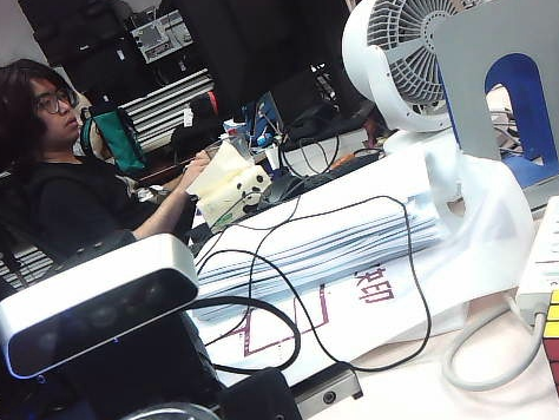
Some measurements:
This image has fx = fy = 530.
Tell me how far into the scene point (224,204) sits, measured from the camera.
919 millimeters.
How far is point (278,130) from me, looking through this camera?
1291 millimeters.
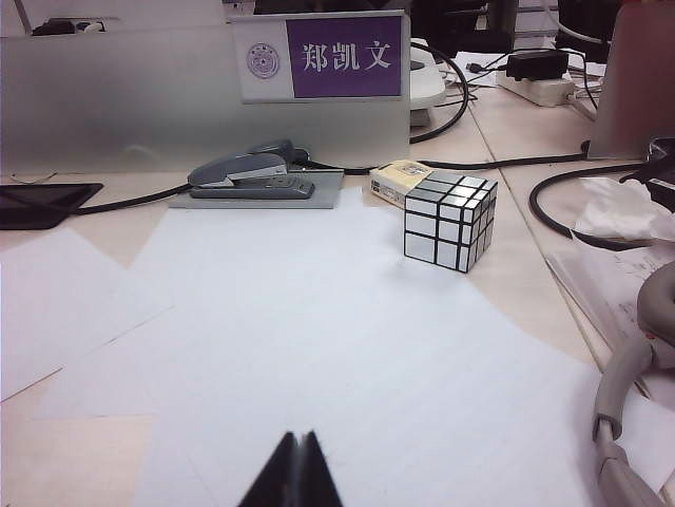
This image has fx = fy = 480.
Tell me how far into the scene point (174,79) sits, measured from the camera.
547 millimeters.
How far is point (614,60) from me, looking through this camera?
505 millimeters.
